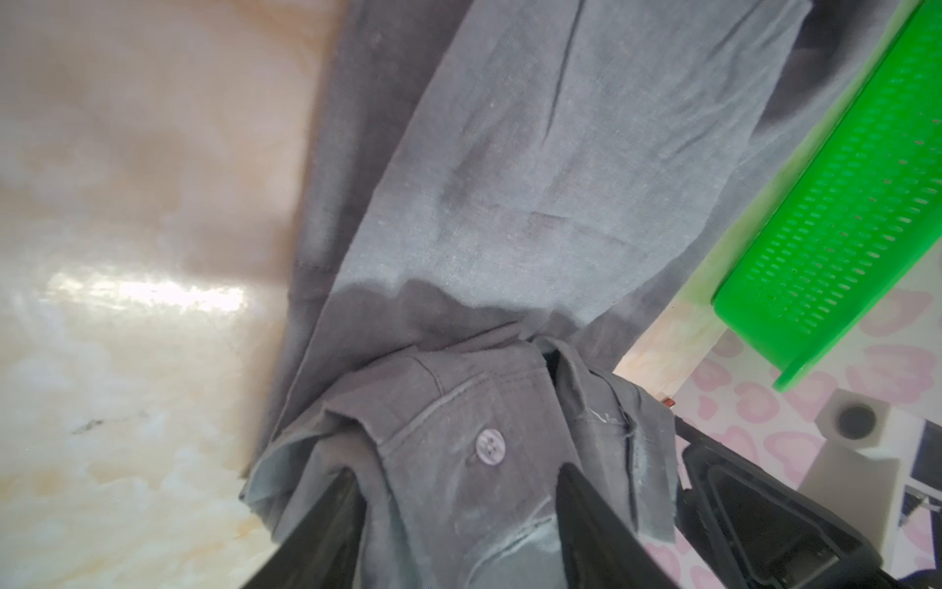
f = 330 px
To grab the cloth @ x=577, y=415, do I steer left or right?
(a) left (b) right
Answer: b
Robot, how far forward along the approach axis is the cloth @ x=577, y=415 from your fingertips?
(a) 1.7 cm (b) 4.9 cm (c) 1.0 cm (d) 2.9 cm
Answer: b
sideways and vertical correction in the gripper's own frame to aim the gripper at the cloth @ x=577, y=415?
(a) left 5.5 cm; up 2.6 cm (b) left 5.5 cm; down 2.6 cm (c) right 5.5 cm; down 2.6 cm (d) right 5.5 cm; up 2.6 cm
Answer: c
